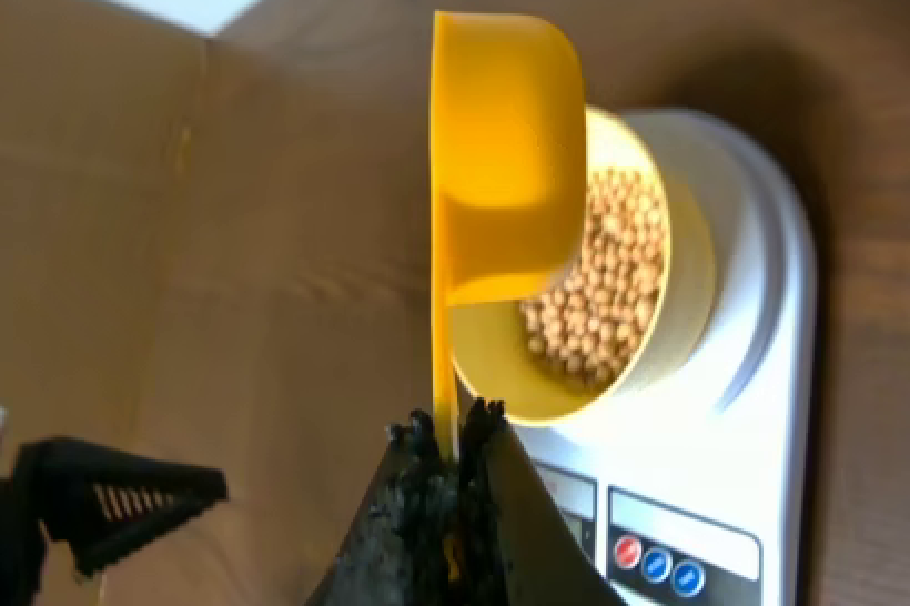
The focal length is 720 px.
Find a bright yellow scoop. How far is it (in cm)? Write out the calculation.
Position in the image: (507, 76)
Endpoints: (431, 235), (580, 235)
Span in pixels = 580 - 431 = 149 px
Actual span ≈ 2.6 cm
Depth = focal length * actual span / span in pixels = 720 * 2.6 / 149 = 12.6 cm
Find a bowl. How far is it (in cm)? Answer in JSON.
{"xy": [500, 371], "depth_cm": 29.6}
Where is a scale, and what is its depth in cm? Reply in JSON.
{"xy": [673, 469], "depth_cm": 27.5}
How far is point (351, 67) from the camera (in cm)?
62.5
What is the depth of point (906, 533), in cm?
22.9
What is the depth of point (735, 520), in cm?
25.3
